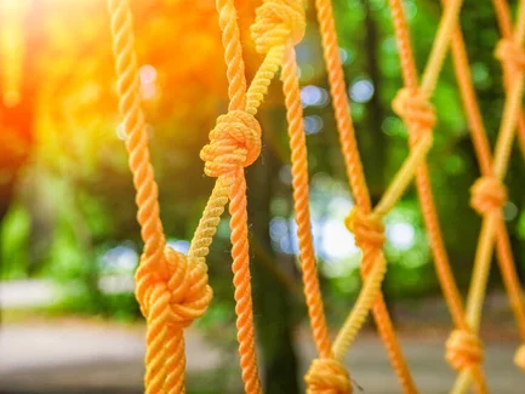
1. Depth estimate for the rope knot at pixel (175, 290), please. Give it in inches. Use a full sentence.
From the lens, the rope knot at pixel (175, 290) is about 31.0 inches away.
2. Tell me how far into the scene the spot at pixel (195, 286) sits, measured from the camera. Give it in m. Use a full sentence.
The spot at pixel (195, 286) is at a depth of 0.797 metres.
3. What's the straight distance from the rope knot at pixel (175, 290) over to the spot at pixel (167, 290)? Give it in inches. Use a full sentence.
distance from the rope knot at pixel (175, 290) to the spot at pixel (167, 290) is roughly 0.2 inches
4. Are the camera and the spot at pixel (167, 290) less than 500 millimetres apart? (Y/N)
N
